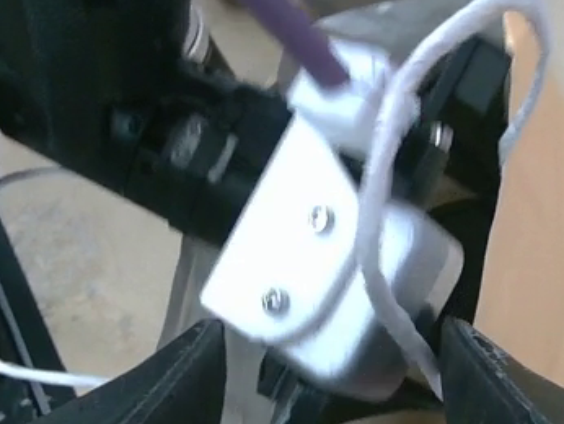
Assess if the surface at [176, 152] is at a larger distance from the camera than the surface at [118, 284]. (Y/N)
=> N
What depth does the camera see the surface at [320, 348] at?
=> Around 5.1 inches.
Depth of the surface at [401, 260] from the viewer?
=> It's about 5.0 inches away.
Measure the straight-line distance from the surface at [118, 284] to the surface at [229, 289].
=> I'd say 19.3 inches.
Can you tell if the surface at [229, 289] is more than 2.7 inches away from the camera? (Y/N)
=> Y
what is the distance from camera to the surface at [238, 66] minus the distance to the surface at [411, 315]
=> The surface at [238, 66] sits 20.6 inches further back.
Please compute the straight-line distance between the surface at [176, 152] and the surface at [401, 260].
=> About 4.0 inches.
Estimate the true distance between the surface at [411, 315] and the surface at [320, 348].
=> I get 0.8 inches.
